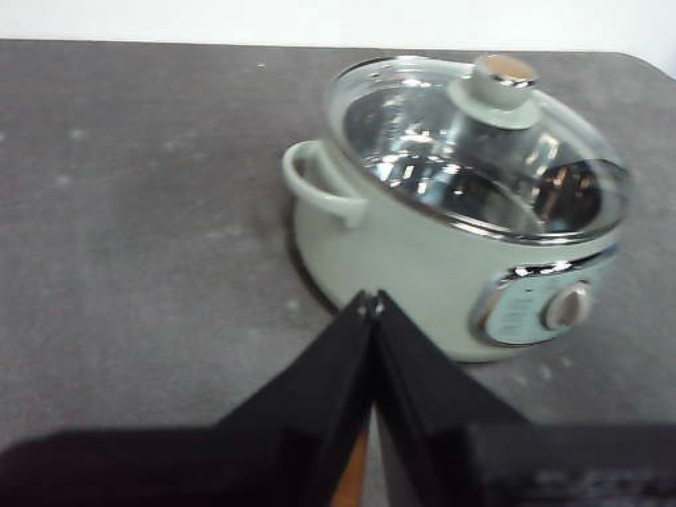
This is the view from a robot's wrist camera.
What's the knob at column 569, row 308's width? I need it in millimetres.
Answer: 34 millimetres
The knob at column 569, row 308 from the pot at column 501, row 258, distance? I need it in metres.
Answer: 0.067 metres
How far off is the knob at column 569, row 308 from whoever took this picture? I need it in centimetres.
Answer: 39.2 centimetres
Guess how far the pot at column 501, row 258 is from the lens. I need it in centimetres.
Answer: 36.4 centimetres
